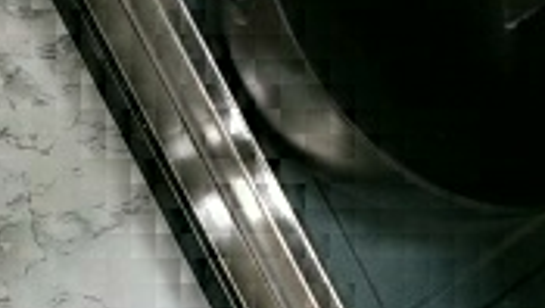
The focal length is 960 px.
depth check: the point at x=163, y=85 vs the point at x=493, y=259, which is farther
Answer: point at x=493, y=259
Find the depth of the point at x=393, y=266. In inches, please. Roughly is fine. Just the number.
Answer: 14
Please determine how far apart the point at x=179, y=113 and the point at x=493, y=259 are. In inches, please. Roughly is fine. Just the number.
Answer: 6
